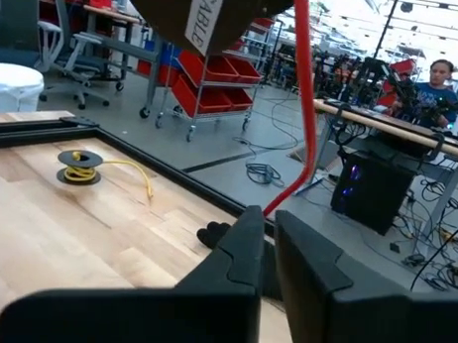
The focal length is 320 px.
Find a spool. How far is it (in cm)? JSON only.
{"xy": [89, 161], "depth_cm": 52.7}
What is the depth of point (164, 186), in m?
0.578
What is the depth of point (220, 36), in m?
0.092
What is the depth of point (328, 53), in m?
5.164
